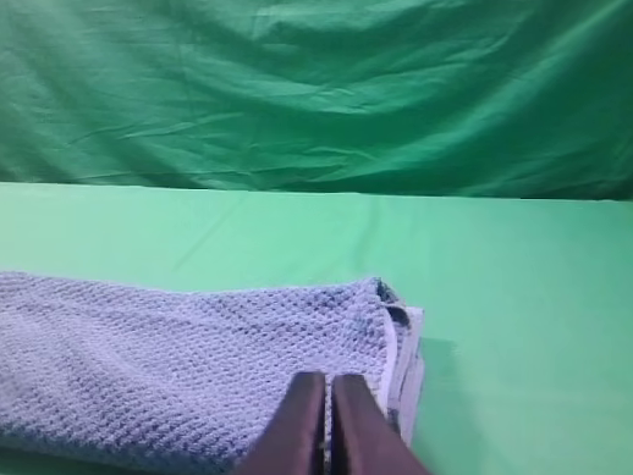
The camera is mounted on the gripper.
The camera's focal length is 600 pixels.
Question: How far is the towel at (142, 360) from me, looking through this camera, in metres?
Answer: 0.438 metres.

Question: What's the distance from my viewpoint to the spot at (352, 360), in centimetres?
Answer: 40.1 centimetres.

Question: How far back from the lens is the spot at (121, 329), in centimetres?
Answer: 48.3 centimetres.

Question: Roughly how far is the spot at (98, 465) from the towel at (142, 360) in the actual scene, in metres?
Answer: 0.076 metres.

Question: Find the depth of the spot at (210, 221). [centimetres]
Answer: 72.4 centimetres.

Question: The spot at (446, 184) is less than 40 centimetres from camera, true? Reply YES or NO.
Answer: NO.

